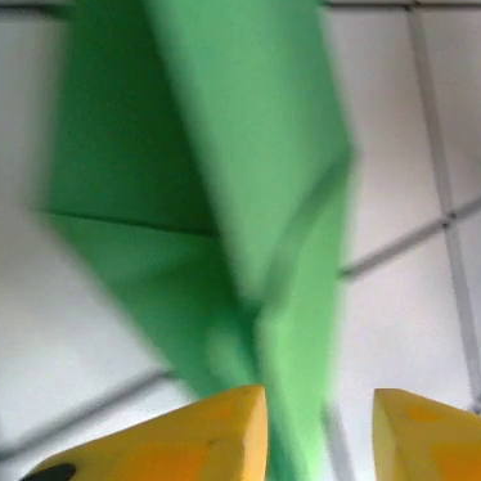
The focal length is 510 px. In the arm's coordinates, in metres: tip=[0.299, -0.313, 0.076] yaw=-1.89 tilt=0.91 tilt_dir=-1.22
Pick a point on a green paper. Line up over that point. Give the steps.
Green paper: pixel (197, 192)
Where the gripper would land: (147, 358)
Error right in the picture ≈ 0.013 m
Error up in the picture ≈ 0.047 m
Picture right, in the arm's axes = (cos(yaw), sin(yaw)) = (cos(-1.89), sin(-1.89)) = (-0.314, -0.949)
Picture up, in the arm's axes = (-sin(yaw), cos(yaw)) = (0.949, -0.314)
Move = error right · picture right + error up · picture up = 0.013 · (-0.314, -0.949) + 0.047 · (0.949, -0.314) = (0.041, -0.027) m
New position = tip + move = (0.299, -0.313) + (0.041, -0.027) = (0.340, -0.340) m
Length of the move = √(0.041² + (-0.027)²) = 0.049 m
Lined up before moving (within 0.02 m)? 0.049 ≥ 0.02, so no
